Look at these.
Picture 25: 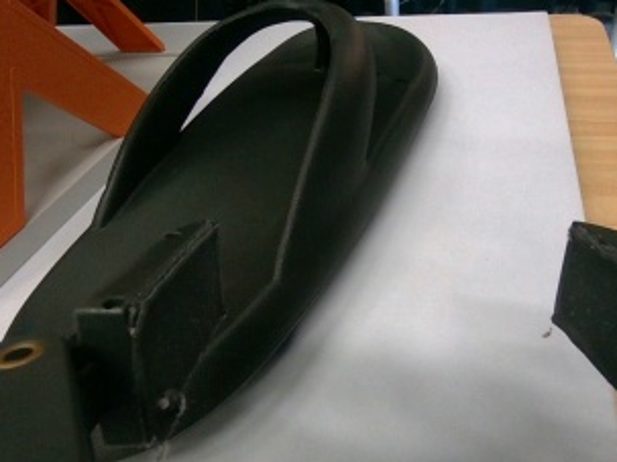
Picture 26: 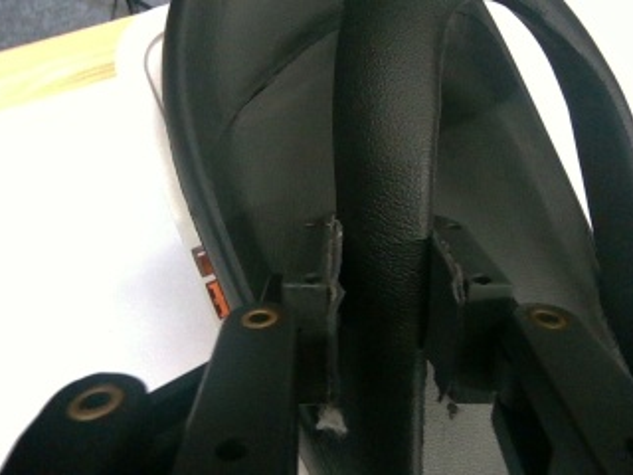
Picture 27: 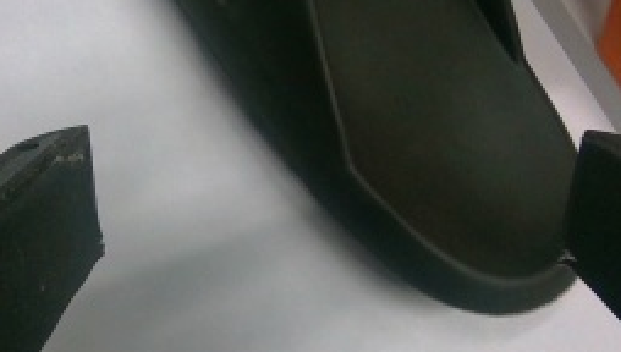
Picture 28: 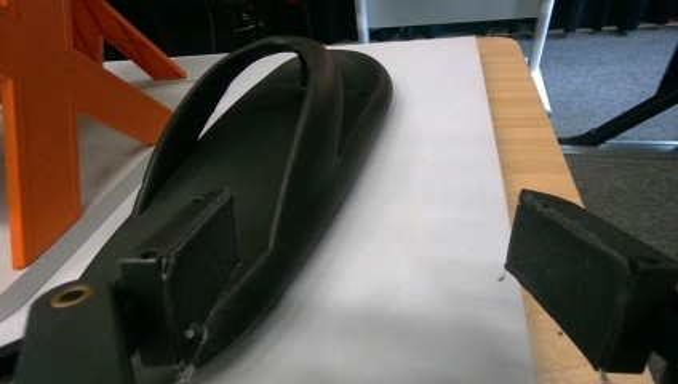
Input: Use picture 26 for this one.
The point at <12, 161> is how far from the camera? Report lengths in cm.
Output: 31.6 centimetres
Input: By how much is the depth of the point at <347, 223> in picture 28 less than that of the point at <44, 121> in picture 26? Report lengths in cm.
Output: 13.7 centimetres
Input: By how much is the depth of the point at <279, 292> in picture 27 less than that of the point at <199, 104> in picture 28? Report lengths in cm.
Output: 3.2 centimetres
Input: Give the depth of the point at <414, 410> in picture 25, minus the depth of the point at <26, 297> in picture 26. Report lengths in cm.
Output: -17.5 centimetres
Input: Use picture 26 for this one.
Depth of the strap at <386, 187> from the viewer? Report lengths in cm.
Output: 9.4 centimetres
